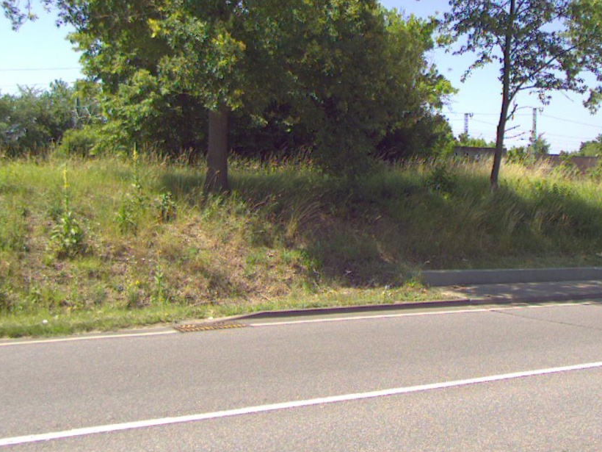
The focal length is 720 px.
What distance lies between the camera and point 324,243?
1559 centimetres

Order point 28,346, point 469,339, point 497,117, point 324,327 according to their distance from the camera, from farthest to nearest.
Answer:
point 497,117, point 324,327, point 469,339, point 28,346

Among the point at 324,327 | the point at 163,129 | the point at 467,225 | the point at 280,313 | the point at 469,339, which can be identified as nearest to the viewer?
the point at 469,339

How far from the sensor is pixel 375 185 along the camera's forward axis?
65.0 ft

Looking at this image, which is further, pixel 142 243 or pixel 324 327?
pixel 142 243

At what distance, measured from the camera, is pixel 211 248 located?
14.6m

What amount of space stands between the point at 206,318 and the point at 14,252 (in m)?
4.53

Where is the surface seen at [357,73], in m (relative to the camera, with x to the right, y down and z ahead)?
(1.18, -3.04, 14.99)

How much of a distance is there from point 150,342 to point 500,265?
9.04 metres

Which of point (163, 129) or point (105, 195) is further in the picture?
point (163, 129)

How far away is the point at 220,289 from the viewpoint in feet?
45.1

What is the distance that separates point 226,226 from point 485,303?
5604mm

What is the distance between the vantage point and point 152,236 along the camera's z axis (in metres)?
13.9

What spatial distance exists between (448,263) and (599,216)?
7.52 m

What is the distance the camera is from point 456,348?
828cm

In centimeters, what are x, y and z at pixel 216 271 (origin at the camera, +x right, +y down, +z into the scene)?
(-165, 85, 1408)

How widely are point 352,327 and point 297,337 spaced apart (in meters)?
1.07

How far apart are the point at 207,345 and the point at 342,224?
8.78 metres

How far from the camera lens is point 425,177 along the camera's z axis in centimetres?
2026

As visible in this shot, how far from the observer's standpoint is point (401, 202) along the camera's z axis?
19.1 meters

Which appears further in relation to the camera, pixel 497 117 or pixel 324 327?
pixel 497 117

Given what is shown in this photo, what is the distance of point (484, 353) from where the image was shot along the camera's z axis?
26.8 ft

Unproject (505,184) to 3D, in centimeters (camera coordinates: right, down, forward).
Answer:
(558, -110, 1977)
